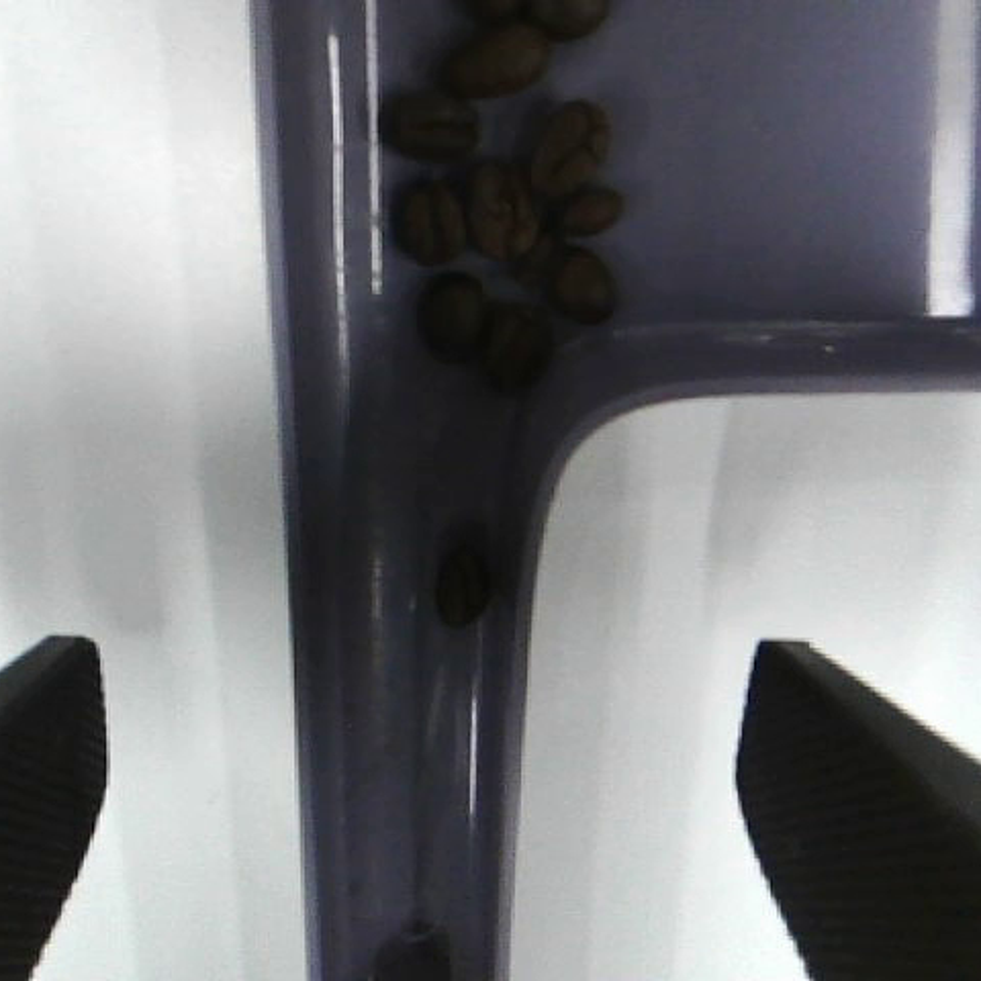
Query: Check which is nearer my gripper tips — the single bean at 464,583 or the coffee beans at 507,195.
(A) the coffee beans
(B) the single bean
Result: B
